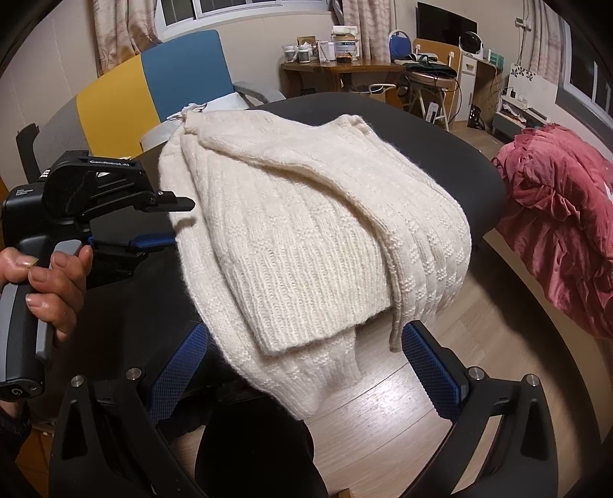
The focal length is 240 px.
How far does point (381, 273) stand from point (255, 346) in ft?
0.356

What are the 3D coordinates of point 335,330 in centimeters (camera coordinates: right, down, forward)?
(2.1, 4.6, 14.7)

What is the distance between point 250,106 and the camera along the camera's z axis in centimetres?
79.6

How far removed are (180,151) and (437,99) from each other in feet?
5.790

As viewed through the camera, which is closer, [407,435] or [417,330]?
[417,330]

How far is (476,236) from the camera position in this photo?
0.255 m

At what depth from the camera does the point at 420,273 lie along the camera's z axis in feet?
0.592

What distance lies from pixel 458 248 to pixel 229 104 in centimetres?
98.7

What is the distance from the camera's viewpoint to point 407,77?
1.094 m

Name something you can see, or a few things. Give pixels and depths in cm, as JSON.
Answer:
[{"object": "cream knit sweater", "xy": [306, 238], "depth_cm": 17.1}, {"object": "black leather table", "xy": [470, 164], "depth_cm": 28.2}]

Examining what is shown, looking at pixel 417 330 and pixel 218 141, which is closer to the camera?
pixel 417 330

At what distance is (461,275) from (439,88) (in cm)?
177.3

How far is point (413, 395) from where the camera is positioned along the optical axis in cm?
54.2

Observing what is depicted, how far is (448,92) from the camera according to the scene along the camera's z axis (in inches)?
47.31

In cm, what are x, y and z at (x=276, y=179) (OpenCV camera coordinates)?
(-2.5, -7.6, 21.8)

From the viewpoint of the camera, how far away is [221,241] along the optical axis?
0.177 metres

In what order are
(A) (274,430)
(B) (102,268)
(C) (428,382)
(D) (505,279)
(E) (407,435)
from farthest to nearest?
(D) (505,279)
(E) (407,435)
(A) (274,430)
(B) (102,268)
(C) (428,382)

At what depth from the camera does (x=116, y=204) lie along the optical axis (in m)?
0.144
